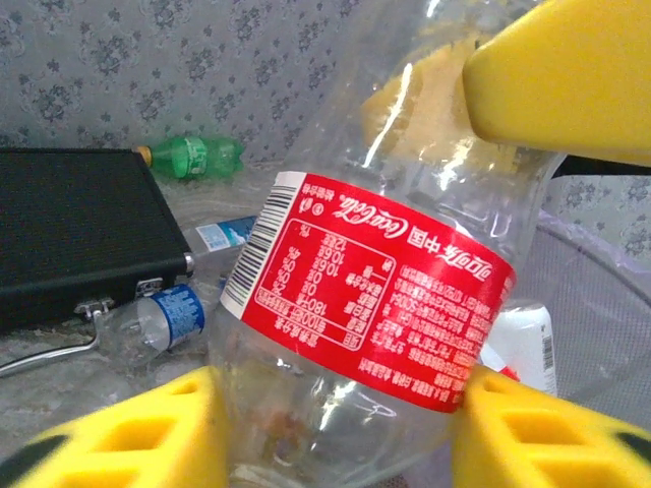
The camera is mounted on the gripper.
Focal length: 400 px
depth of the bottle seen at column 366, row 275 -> about 6.8 cm
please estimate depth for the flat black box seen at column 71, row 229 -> about 39.6 cm
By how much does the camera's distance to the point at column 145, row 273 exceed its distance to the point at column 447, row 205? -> about 33.2 cm
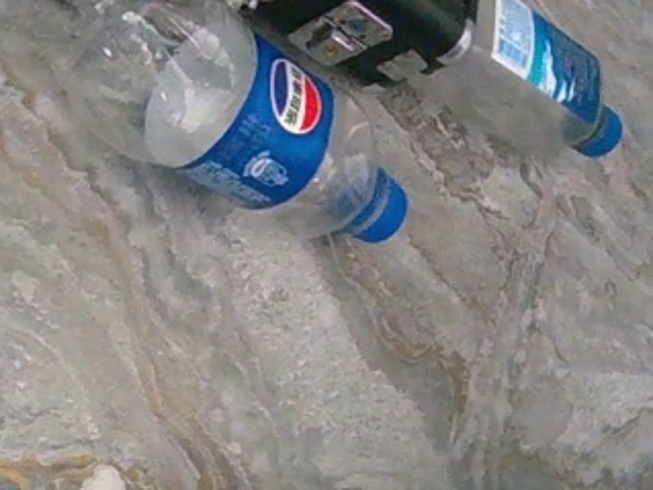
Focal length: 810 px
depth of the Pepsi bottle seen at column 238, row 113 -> about 26.3 cm
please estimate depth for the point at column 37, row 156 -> about 27.4 cm
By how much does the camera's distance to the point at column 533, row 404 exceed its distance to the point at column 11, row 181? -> about 18.5 cm
